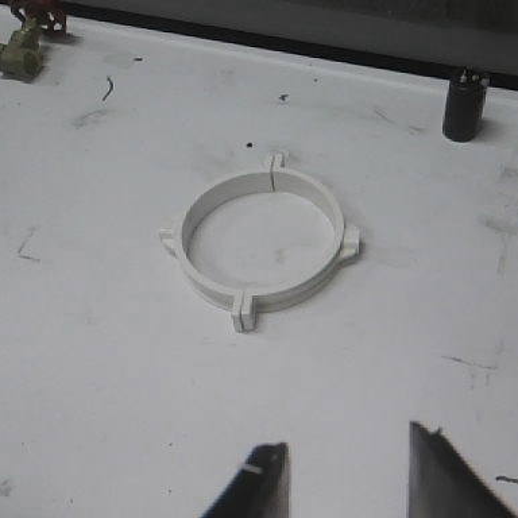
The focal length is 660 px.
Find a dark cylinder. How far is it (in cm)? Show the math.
Pixel: (468, 84)
Edges: (458, 140), (471, 70)
Size in the image = √((471 − 458)² + (140 − 70)²) = 71 px
Physical size ≈ 5.5 cm
Depth = focal length × physical size ÷ size in the image = 660 × 5.5 ÷ 71 = 51.1 cm
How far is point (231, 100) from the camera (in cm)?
58.6
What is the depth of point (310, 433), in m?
0.406
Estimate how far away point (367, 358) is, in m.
0.436
